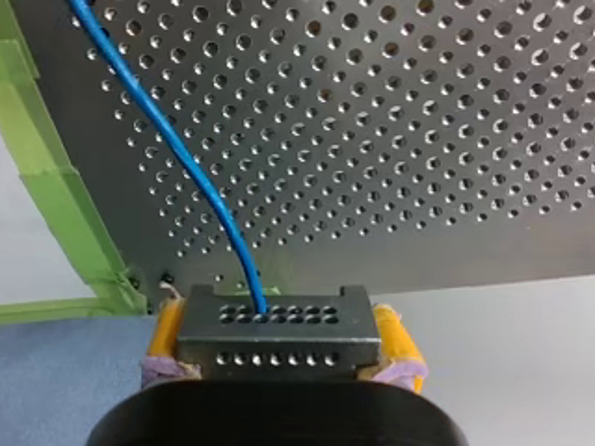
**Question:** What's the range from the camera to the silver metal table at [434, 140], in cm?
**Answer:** approximately 35.9 centimetres

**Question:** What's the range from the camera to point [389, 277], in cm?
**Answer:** approximately 43.4 centimetres

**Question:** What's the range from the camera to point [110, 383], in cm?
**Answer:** approximately 61.2 centimetres

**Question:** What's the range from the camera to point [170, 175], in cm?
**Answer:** approximately 38.3 centimetres

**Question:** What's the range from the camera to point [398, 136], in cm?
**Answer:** approximately 36.2 centimetres

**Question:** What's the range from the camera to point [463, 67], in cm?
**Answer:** approximately 33.2 centimetres

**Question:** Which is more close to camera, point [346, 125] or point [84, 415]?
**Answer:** point [346, 125]

